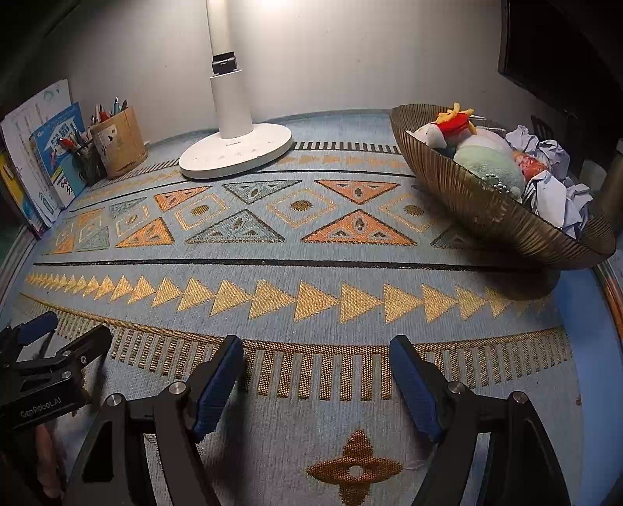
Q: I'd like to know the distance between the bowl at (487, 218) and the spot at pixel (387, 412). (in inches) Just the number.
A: 5.0
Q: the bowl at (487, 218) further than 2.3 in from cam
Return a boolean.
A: True
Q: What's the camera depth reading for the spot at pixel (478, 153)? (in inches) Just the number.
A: 4.2
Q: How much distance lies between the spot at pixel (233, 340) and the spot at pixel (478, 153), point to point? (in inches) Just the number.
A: 6.9
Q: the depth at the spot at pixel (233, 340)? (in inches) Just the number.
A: 4.2
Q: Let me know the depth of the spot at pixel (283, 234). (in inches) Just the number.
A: 7.1
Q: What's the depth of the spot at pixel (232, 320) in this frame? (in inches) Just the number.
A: 5.4
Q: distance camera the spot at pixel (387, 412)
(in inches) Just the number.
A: 4.0
